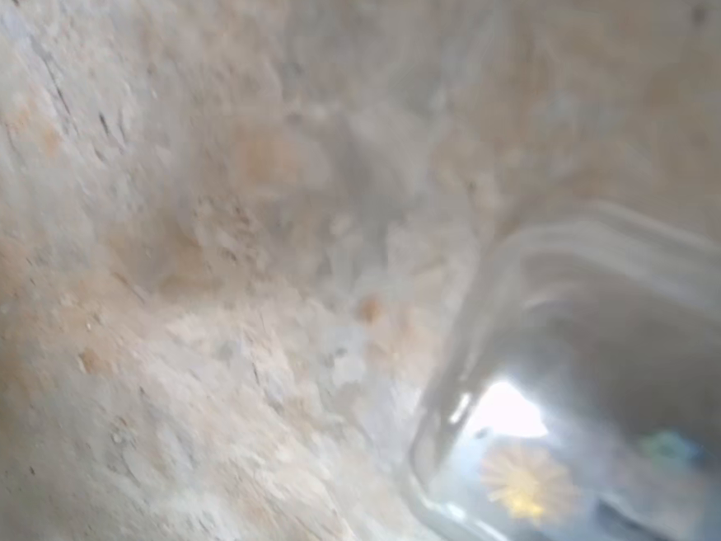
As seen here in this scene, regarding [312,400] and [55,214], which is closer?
[312,400]

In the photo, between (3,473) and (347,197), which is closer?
(347,197)

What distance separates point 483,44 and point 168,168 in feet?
0.203

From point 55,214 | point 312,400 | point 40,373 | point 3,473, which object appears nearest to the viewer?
point 312,400

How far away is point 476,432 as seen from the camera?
0.308 feet

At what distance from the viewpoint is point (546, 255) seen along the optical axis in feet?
0.260

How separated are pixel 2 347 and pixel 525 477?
16.9 centimetres

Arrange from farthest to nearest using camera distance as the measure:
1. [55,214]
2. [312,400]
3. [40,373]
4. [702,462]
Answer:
[40,373] → [55,214] → [312,400] → [702,462]

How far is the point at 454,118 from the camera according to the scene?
78mm

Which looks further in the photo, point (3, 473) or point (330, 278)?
point (3, 473)

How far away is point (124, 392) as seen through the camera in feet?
0.466

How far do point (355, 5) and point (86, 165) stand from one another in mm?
74

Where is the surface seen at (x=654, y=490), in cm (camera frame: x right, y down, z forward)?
(3.7, 2.7, 8.4)

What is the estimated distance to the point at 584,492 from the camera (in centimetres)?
8.9

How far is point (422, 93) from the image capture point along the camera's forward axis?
7.8cm

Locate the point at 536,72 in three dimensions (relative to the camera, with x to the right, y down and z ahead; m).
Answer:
(0.020, -0.022, 0.072)

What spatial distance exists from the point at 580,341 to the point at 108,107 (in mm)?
93

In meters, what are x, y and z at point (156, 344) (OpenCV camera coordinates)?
(-0.050, 0.017, 0.127)

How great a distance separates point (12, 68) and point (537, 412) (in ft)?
0.420

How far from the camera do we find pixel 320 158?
3.51 inches

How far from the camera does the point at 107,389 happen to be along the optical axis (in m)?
0.147

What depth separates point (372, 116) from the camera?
8.3 centimetres

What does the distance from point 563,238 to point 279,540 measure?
0.309ft
